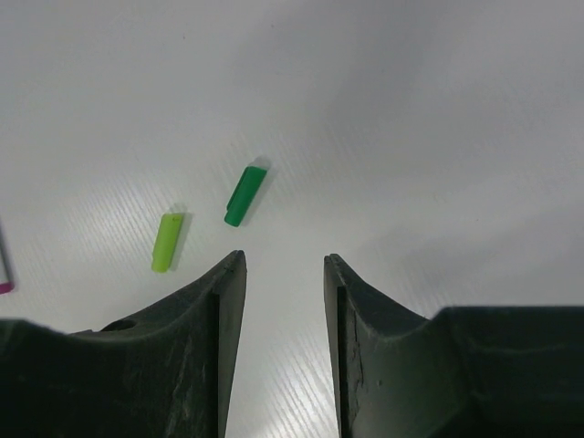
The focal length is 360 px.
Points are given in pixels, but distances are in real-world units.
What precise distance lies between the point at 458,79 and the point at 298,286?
0.161 meters

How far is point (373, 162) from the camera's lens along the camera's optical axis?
22.4cm

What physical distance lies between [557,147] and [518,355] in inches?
8.69

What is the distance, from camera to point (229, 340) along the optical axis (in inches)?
4.46

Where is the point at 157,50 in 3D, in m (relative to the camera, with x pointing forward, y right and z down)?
(0.243, -0.097, -0.113)

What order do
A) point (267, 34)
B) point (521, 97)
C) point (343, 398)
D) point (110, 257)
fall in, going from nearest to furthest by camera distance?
point (343, 398)
point (521, 97)
point (267, 34)
point (110, 257)

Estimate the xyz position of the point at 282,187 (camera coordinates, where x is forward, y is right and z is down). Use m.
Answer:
(0.234, -0.011, -0.019)

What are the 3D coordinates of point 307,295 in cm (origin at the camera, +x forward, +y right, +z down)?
(23.4, 0.5, 5.1)

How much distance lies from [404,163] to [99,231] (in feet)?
0.709

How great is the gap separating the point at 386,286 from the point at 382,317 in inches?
5.91

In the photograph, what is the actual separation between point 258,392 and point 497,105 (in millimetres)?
238

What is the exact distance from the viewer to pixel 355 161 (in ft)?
0.740

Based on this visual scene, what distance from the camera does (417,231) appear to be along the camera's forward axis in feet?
0.726

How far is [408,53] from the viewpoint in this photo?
217mm

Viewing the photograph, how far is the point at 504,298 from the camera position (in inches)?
8.47

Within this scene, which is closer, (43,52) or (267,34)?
(267,34)

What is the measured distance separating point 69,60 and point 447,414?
1.019ft

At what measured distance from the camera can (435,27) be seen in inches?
8.44

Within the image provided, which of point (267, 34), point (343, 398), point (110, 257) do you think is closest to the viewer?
point (343, 398)

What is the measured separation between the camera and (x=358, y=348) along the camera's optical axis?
0.080m

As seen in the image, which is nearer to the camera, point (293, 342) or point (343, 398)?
point (343, 398)

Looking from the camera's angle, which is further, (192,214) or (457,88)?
(192,214)

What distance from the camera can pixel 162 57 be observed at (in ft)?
0.796
